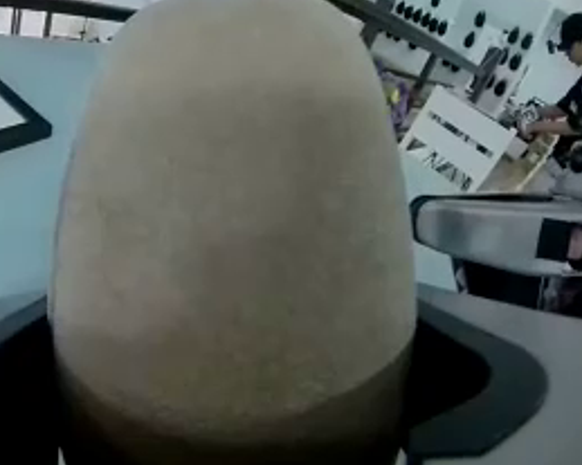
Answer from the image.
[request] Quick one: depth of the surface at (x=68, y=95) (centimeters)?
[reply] Approx. 30.7 cm
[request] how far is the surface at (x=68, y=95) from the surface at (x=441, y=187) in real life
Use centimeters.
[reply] Approx. 62.3 cm
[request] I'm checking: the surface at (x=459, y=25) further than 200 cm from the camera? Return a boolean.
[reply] True
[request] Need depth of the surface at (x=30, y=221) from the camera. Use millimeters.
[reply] Approx. 197 mm
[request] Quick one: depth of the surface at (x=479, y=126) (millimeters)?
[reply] Approx. 1230 mm
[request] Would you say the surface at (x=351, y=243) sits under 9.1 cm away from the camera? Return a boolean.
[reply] True
